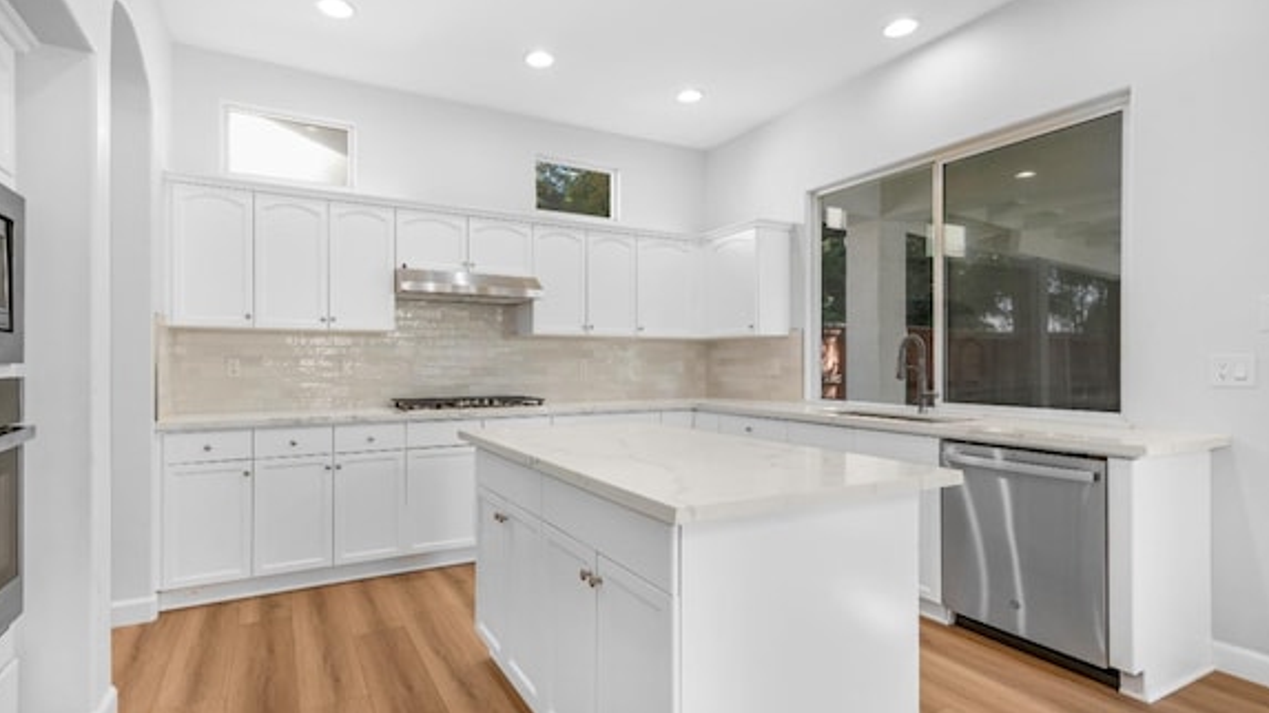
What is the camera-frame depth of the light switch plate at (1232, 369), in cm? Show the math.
Edge pixels: (1208, 369), (1255, 369)
True size across the view: about 18.1 cm
Size in pixels = 1255 - 1208 = 47 px
Focal length: about 640 px
Distance from the camera = focal length * true size / size in pixels = 640 * 18.1 / 47 = 246.5 cm
